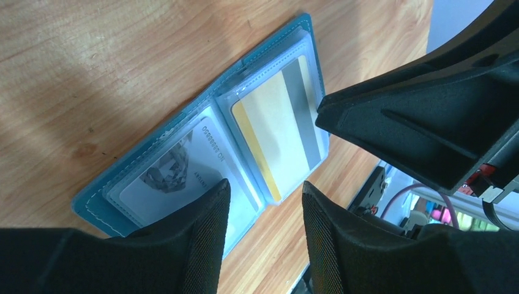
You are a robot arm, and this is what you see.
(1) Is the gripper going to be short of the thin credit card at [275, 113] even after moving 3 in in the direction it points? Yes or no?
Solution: no
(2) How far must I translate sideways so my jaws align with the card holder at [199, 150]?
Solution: Estimate: 1.2 in to the left.
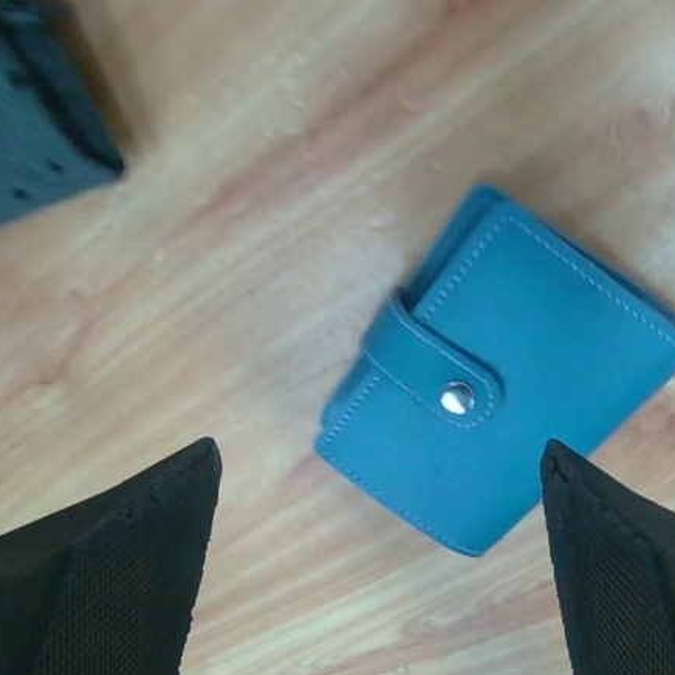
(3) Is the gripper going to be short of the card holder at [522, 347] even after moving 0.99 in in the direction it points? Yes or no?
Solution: yes
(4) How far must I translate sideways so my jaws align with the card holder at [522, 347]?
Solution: Estimate: 1.5 in to the right.
